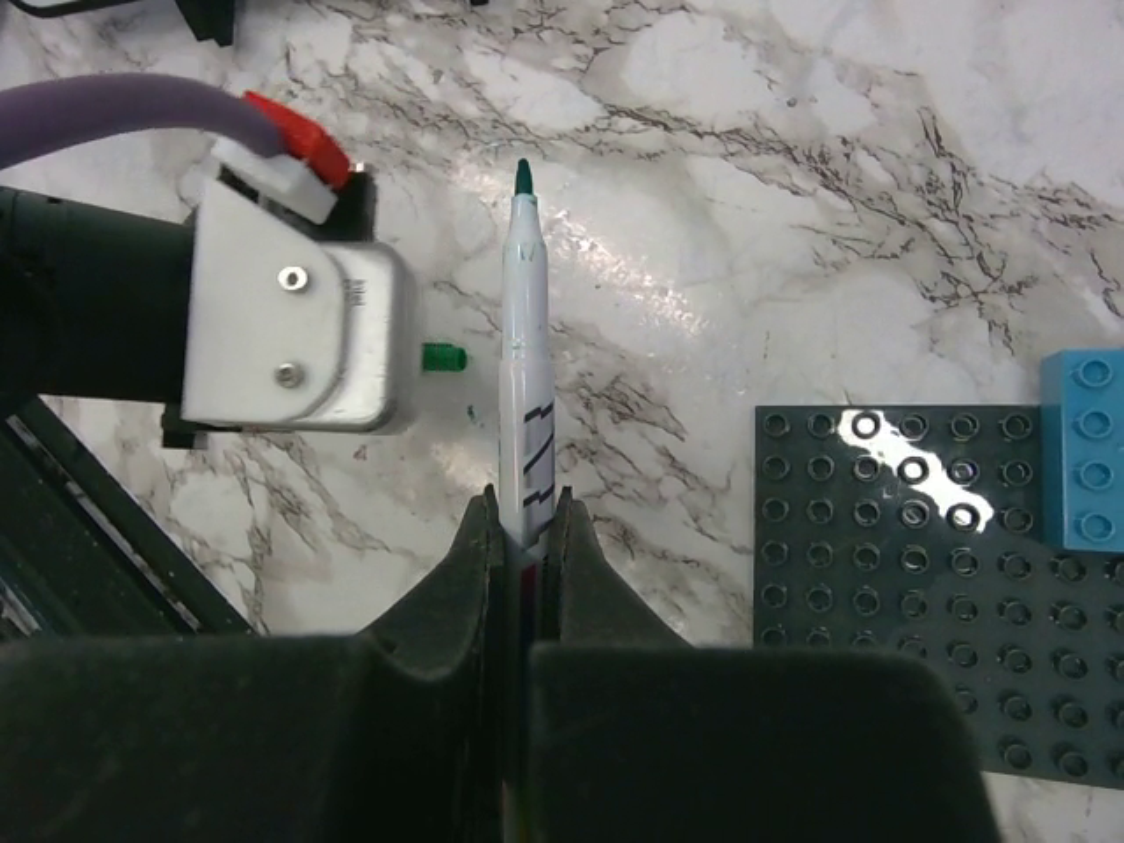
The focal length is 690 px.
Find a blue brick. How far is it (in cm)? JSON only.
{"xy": [1082, 381], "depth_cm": 21.5}
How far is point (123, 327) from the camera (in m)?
0.183
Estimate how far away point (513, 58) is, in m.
0.315
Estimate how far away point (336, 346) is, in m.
0.140
